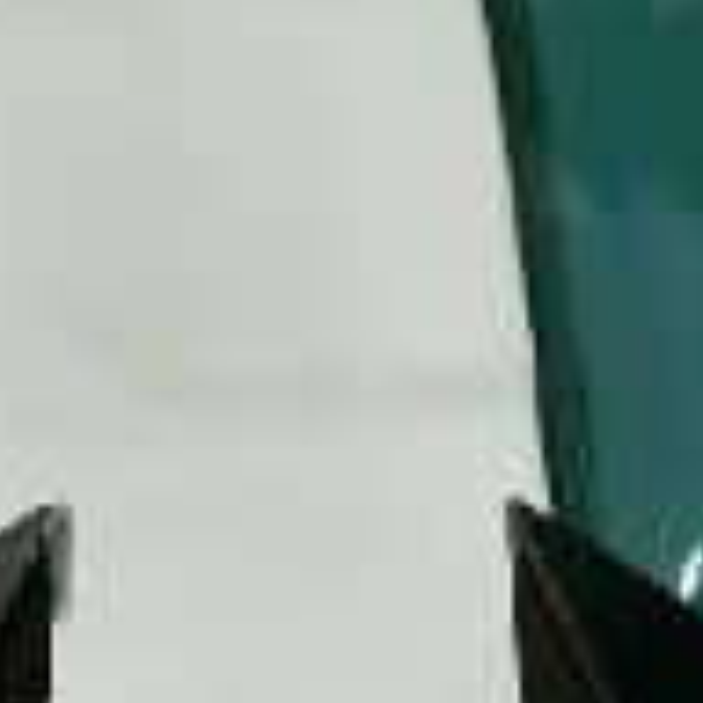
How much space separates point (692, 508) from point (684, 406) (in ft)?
0.056

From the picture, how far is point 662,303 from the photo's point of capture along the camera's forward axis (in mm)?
256

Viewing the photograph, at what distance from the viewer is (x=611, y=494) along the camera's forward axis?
10.60 inches

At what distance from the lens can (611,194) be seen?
25.2cm

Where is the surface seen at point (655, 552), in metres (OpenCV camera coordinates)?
(0.047, 0.032, 0.271)

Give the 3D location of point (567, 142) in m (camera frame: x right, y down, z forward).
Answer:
(0.032, -0.031, 0.251)

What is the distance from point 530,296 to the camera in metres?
0.260

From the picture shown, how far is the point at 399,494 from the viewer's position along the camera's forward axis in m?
0.277

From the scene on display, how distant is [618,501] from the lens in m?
0.269

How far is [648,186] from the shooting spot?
0.822ft

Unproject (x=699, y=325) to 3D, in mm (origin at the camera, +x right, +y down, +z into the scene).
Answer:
(52, -4, 256)

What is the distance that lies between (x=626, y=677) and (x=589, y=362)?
126 mm

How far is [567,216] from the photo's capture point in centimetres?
25.5

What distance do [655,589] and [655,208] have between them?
0.360ft

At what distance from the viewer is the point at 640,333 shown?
0.259 m
